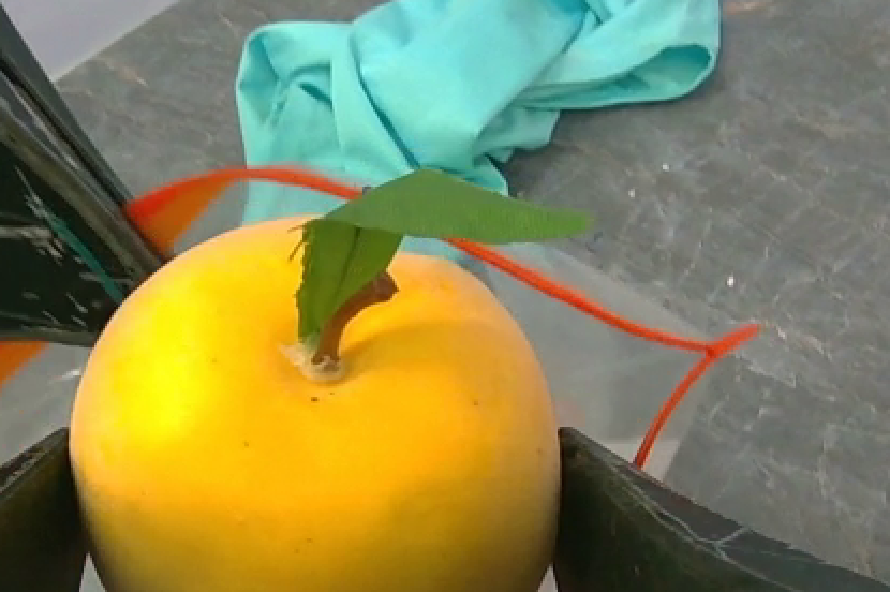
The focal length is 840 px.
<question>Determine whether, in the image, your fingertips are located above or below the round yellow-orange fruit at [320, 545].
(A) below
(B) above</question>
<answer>(B)</answer>
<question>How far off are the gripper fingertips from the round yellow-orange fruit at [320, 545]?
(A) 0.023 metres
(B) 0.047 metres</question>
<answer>(B)</answer>
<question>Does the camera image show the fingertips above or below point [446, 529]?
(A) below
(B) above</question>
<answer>(B)</answer>
